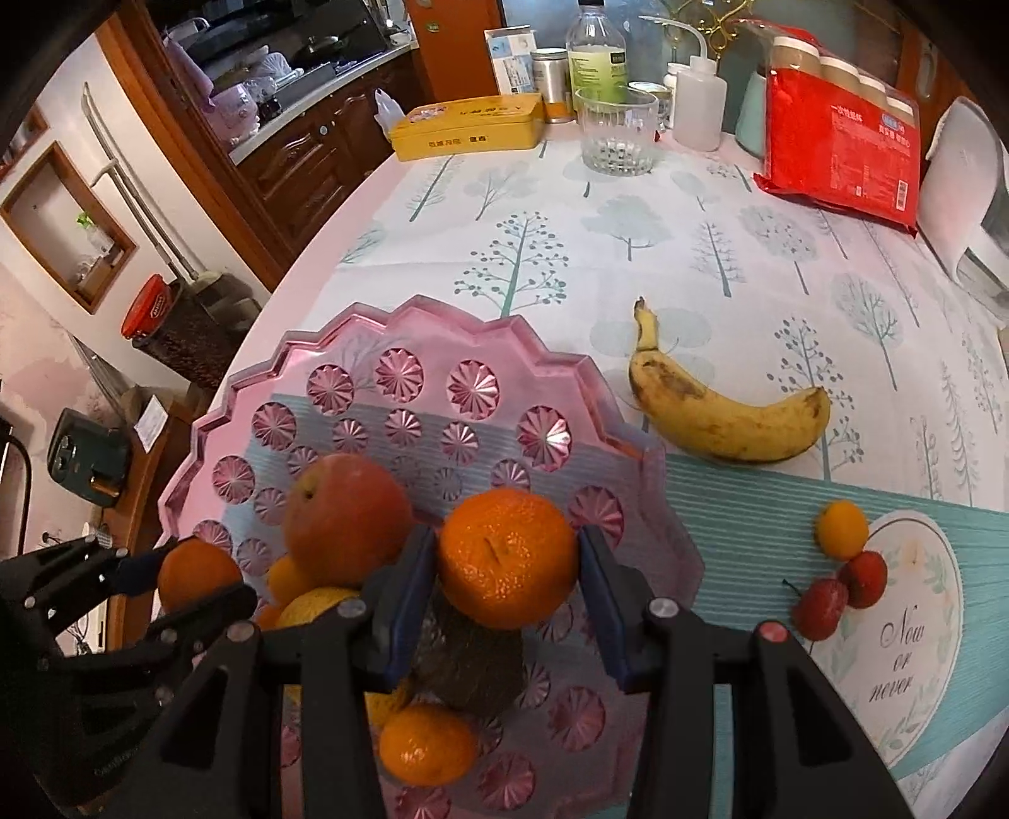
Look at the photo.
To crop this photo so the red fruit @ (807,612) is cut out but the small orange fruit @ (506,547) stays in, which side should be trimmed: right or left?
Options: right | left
right
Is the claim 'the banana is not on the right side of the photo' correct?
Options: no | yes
no
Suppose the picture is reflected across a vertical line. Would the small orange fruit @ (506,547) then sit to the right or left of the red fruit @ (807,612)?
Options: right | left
right
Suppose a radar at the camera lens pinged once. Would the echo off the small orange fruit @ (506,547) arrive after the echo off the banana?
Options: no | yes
no
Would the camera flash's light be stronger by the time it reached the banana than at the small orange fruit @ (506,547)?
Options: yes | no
no
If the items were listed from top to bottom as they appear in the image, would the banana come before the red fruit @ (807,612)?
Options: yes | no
yes
